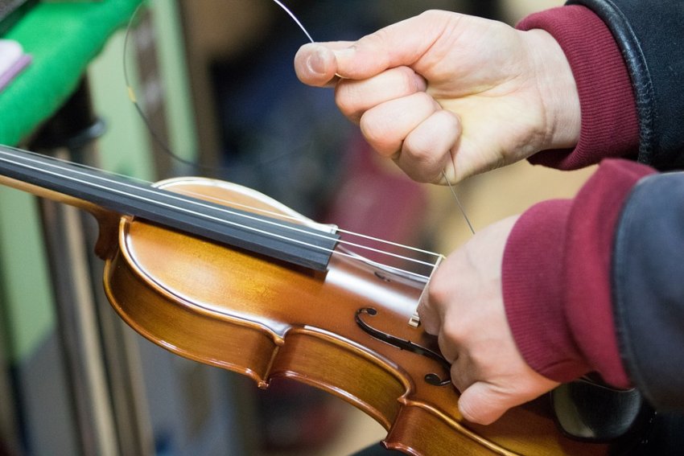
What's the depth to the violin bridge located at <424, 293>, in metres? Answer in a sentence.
From the viewpoint of this photo, the violin bridge located at <424, 293> is 0.505 m away.
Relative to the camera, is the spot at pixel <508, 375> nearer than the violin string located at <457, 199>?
yes
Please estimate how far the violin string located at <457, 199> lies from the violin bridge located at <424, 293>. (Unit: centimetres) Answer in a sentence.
distance from the violin string located at <457, 199> to the violin bridge located at <424, 293> is roughly 6.3 cm
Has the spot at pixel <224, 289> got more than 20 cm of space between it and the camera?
yes
